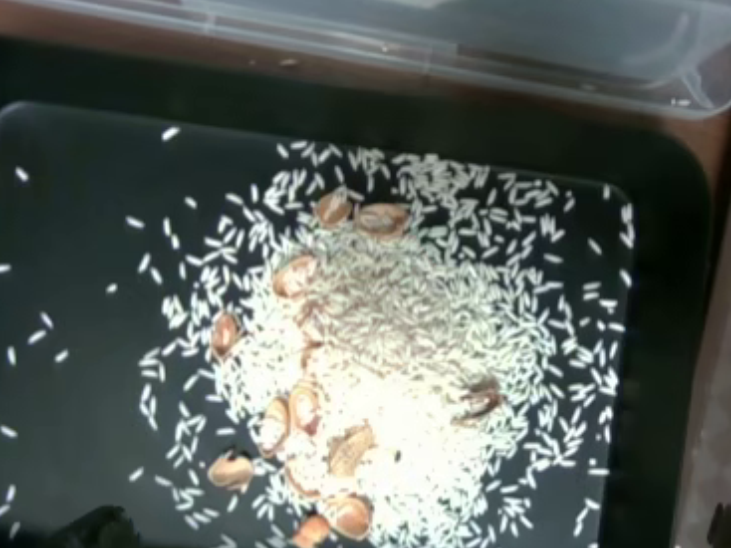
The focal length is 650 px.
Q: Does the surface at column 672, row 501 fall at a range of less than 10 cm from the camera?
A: No
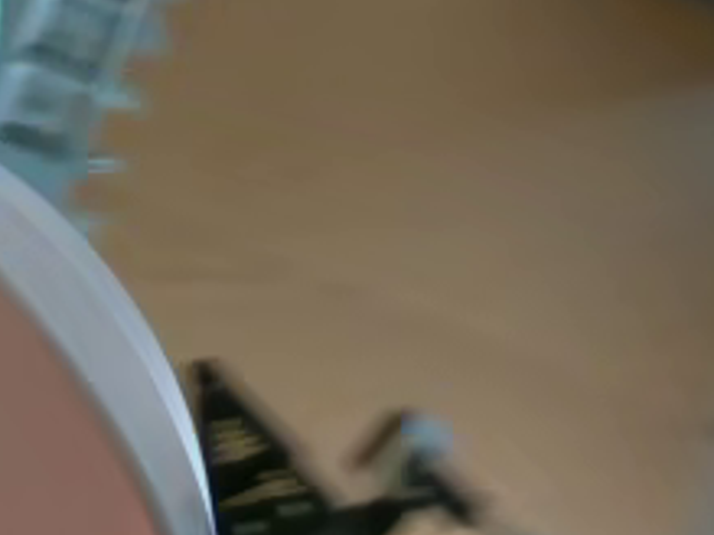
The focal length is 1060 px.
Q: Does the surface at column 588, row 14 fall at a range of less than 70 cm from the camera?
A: No
